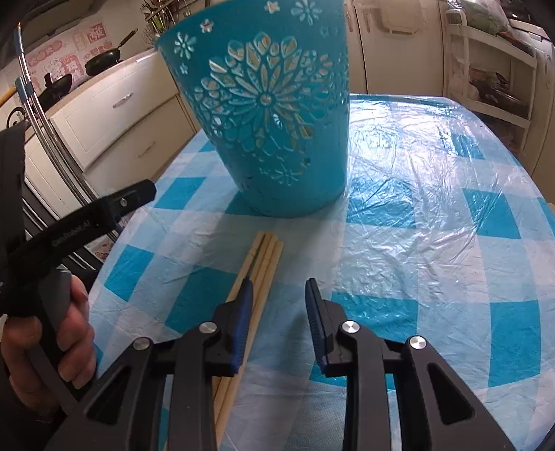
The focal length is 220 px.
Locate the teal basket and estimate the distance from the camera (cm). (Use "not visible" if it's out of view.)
(269, 109), 10.7cm

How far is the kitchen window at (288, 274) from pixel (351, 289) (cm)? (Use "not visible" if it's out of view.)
not visible

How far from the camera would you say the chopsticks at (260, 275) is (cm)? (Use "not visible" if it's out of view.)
14.7cm

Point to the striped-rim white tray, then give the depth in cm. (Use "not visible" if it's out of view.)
not visible

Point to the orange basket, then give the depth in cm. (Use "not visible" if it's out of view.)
not visible

